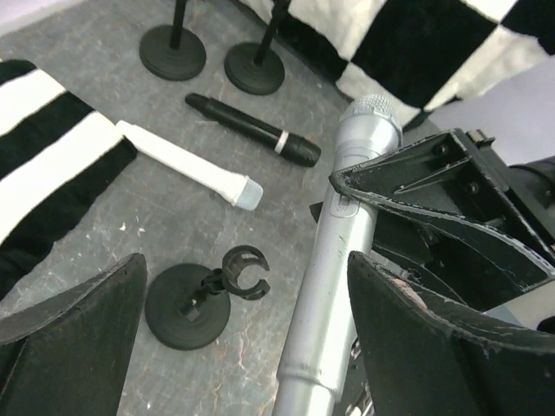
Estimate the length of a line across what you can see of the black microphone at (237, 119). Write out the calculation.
True span ≈ 23.2 cm
Edge pixels: (188, 95), (318, 160)
Span in the image = √((318 − 188)² + (160 − 95)²) = 145 px
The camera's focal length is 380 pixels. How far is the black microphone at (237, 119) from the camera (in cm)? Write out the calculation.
Depth = focal length × true span ÷ span in the image = 380 × 23.2 ÷ 145 = 60.8 cm
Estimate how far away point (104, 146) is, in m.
0.52
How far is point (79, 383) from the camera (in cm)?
8.9
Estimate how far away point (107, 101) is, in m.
0.57
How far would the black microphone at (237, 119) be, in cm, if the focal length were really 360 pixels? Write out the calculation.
Depth = focal length × true span ÷ span in the image = 360 × 23.2 ÷ 145 = 57.6 cm
